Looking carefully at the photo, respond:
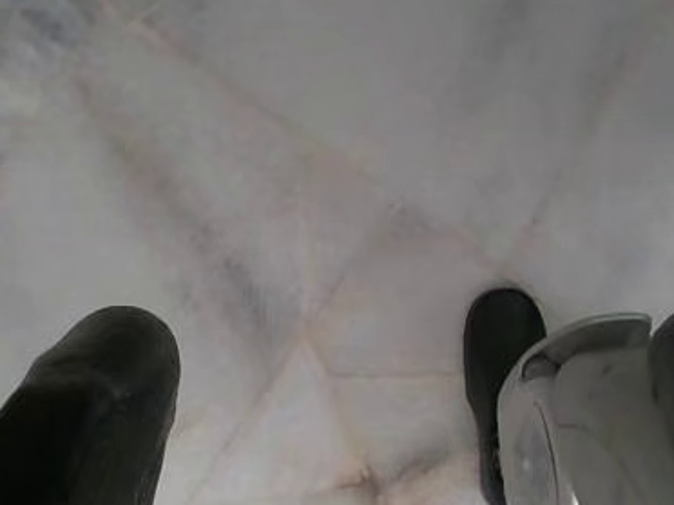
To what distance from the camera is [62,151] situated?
61.9 cm

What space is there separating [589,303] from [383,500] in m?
0.234

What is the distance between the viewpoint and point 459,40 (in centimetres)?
59.4

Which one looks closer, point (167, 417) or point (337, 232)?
point (167, 417)

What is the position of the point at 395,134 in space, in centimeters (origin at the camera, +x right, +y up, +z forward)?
(4.8, 9.3, 59.8)

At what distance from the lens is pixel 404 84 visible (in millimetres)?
597

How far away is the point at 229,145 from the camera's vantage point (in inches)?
23.91

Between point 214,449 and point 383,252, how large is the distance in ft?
0.708

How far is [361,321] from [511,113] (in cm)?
20.6

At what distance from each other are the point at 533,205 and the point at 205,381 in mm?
304

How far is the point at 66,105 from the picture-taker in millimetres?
618

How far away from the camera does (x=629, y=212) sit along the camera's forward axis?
23.01 inches

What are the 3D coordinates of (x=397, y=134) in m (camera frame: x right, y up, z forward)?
(0.049, 0.093, 0.598)

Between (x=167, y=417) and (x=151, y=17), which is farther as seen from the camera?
(x=151, y=17)

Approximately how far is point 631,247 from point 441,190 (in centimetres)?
15.9

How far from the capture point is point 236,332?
60.8 cm

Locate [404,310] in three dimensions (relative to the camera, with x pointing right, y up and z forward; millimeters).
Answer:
(56, -48, 598)

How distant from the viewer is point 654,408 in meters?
0.106

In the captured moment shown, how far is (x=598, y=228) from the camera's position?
0.586 meters

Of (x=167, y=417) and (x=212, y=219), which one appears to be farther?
(x=212, y=219)

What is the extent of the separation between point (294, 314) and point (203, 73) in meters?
0.207
